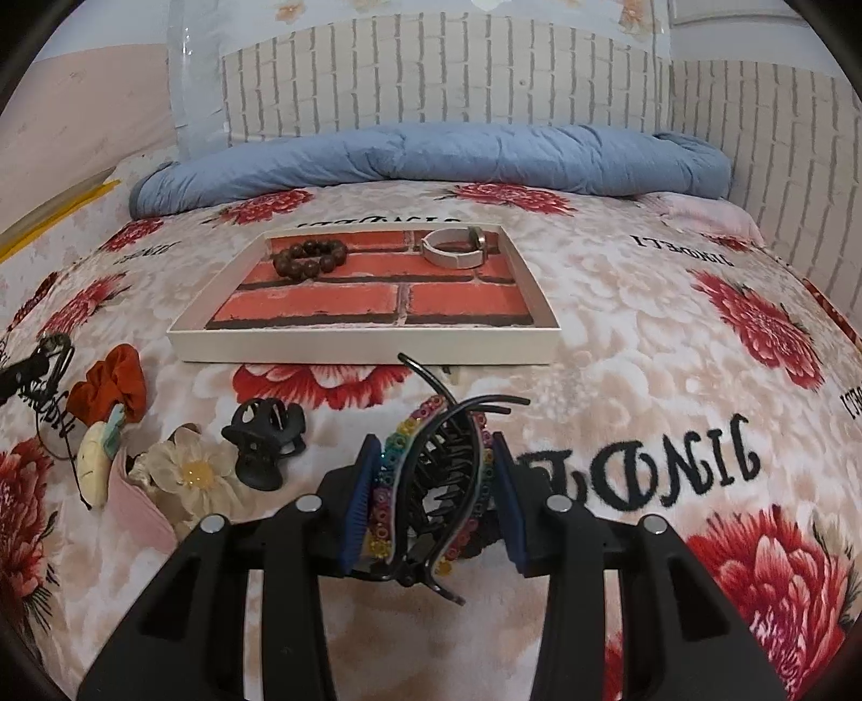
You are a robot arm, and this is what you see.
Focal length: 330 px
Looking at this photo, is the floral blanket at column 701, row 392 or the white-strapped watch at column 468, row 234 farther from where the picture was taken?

white-strapped watch

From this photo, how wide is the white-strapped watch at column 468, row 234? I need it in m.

0.073

